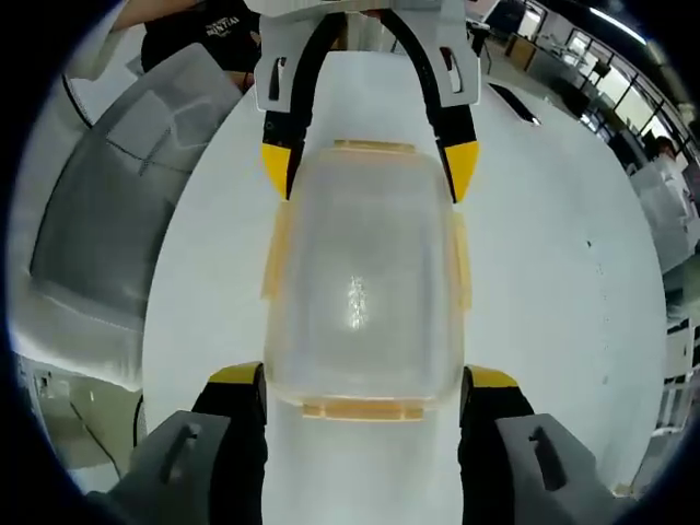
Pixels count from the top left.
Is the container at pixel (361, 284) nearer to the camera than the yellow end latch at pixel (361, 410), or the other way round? The yellow end latch.
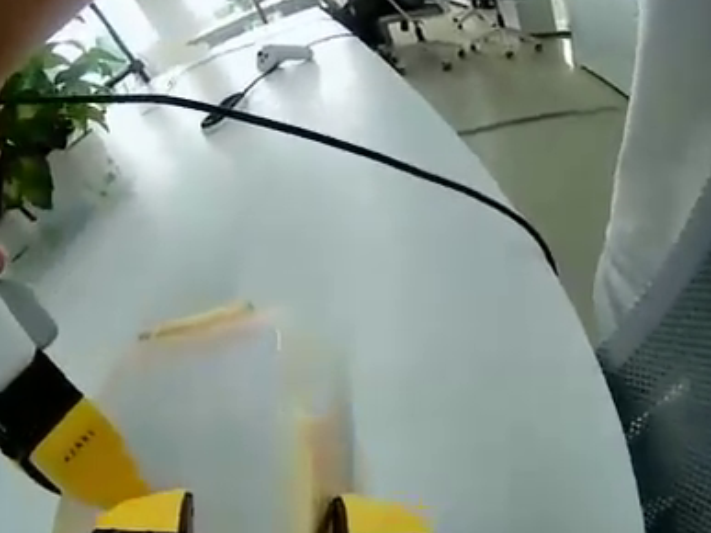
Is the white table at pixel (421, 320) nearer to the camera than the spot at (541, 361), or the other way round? The spot at (541, 361).
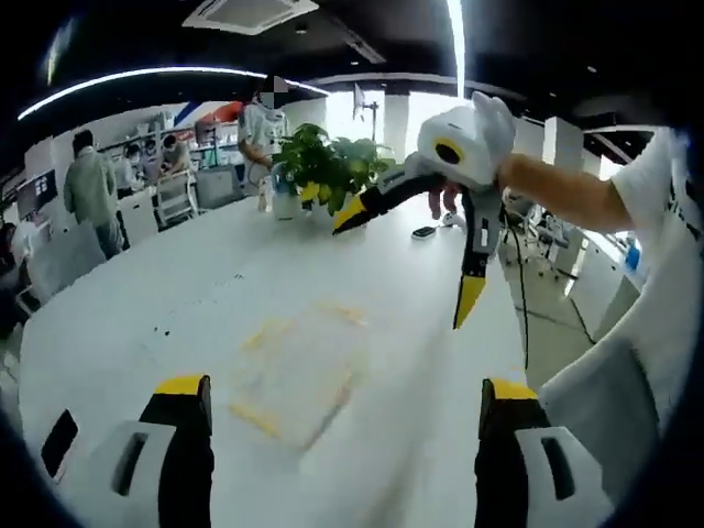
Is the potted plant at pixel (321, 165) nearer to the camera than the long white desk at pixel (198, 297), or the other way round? The long white desk.
